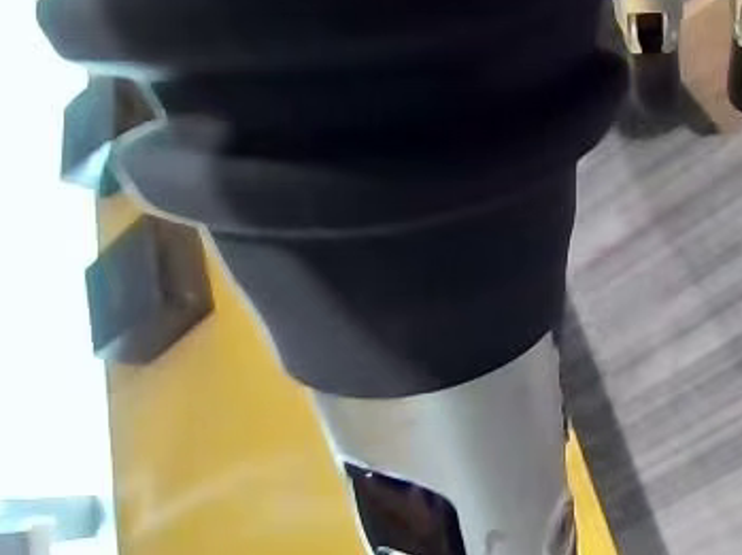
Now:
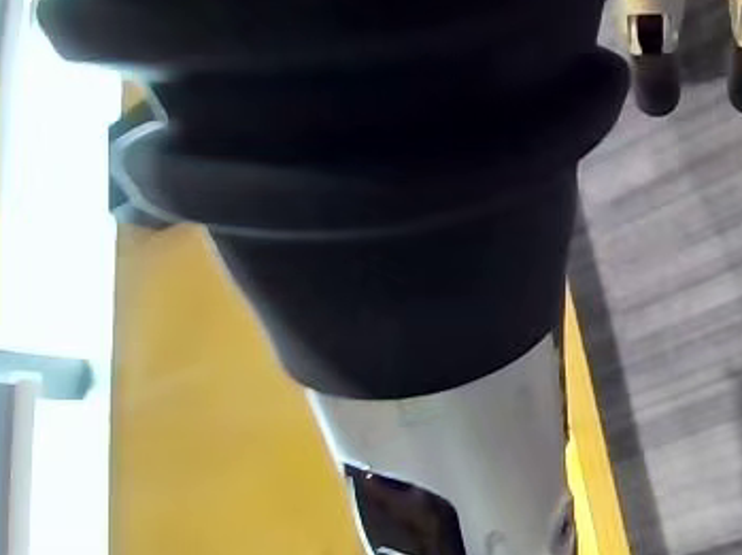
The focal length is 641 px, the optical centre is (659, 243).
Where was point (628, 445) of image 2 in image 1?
[634, 509]
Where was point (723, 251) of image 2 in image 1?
[703, 299]
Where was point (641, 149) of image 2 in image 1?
[609, 209]
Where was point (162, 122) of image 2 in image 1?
on the gripper
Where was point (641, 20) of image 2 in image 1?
on the gripper
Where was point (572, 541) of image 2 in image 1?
on the gripper
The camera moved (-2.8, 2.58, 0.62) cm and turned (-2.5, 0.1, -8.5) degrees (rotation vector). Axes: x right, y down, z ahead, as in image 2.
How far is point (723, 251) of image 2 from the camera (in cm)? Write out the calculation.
Match in image 1: (703, 299)
Lens distortion: small
Without the rotation = (703, 299) rotated by (2.5, -0.1, 8.5) degrees = (695, 277)
Shift in x = 695 - 723 = -28 px
Pixels from centre = 695 - 659 = 36 px
Depth = (focal length × move right - pixels from centre × move ahead) / shift = (641 × (-2.8) - 36 × 0.62) / (-28) = (-1794.8 - 22.32) / (-28) = -1817.12 / (-28) = 64.9 cm
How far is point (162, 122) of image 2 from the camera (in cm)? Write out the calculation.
Match in image 1: it moves with the camera, so can't triangulate
Estimated depth ≈ 5.0 cm
